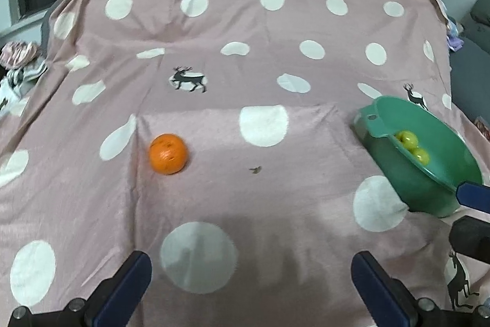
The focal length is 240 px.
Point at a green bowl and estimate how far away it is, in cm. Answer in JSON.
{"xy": [445, 140], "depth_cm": 31.2}
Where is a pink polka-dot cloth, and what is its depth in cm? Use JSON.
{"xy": [253, 203], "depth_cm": 24.6}
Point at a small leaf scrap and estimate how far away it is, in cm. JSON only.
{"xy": [255, 170], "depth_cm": 27.2}
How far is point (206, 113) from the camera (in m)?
0.285
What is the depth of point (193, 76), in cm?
39.5
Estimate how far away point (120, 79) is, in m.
0.354
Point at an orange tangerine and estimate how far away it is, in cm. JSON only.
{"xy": [168, 153], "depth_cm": 23.1}
